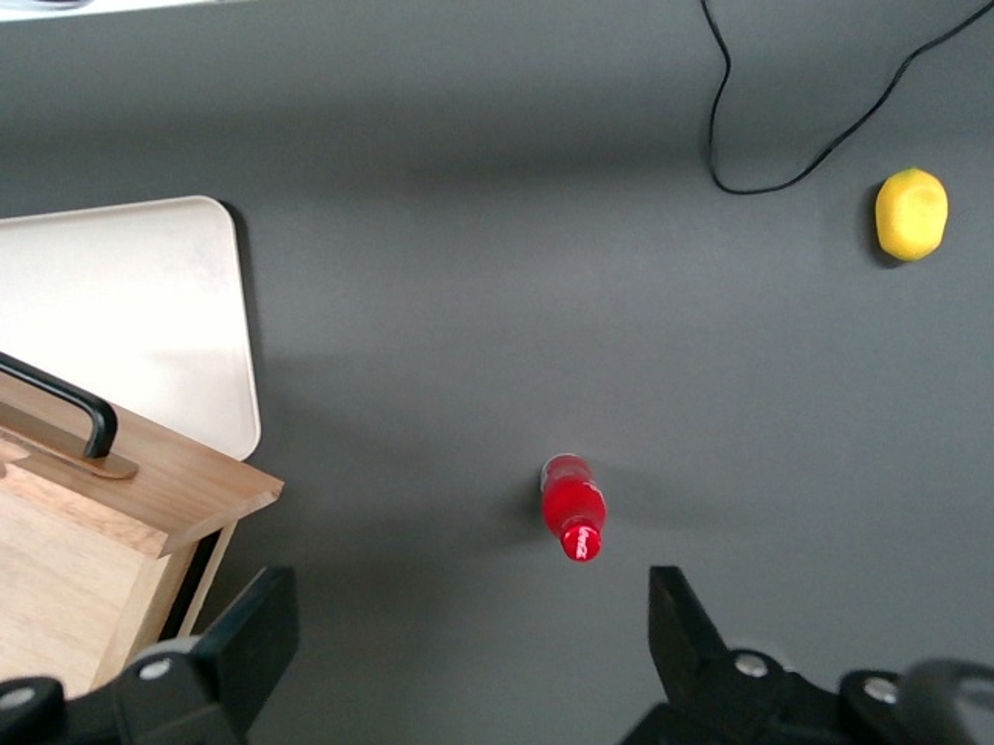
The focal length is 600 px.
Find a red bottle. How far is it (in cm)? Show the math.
Location: (570, 506)
Opposite edges: (545, 521), (602, 495)
Span in the image = √((602 - 545)² + (521 - 495)²) = 63 px
Actual span ≈ 5.1 cm
Distance from the camera = focal length · actual span / span in the image = 600 · 5.1 / 63 = 48.6 cm
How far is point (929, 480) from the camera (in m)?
0.590
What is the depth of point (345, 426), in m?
0.604
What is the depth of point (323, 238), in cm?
59.2
